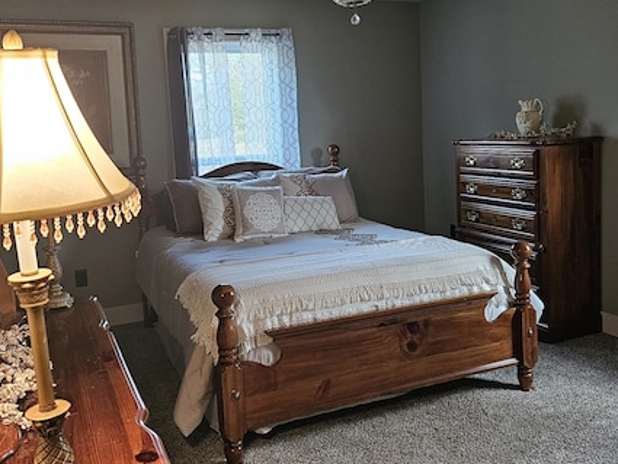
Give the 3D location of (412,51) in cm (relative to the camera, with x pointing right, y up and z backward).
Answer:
(90, 158, -532)

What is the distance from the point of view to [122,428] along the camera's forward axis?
140 centimetres

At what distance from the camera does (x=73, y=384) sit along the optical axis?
1.64m

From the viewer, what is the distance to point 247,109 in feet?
15.4

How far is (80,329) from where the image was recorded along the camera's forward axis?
2.09m

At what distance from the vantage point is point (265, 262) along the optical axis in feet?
10.1

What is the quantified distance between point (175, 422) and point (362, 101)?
128 inches

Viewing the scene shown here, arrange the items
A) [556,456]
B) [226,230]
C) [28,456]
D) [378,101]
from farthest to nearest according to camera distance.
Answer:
[378,101]
[226,230]
[556,456]
[28,456]

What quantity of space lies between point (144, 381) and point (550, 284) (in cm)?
242

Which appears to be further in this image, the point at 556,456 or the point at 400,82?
the point at 400,82

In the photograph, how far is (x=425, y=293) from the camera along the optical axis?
290 centimetres

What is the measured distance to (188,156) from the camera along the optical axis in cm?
452

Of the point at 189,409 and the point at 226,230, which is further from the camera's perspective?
the point at 226,230

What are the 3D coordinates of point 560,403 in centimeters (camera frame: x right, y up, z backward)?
(119, -81, -298)

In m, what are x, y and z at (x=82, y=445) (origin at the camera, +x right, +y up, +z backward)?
(-0.47, -0.44, -1.32)

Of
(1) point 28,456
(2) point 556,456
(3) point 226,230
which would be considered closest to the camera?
(1) point 28,456

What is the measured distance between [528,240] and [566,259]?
25 cm

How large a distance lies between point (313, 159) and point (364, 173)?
0.52 metres

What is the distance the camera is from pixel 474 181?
4207 millimetres

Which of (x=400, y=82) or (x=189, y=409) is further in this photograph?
(x=400, y=82)

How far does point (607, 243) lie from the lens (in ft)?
12.6

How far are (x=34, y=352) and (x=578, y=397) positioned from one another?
2.78m

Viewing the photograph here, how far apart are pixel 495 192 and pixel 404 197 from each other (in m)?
1.50
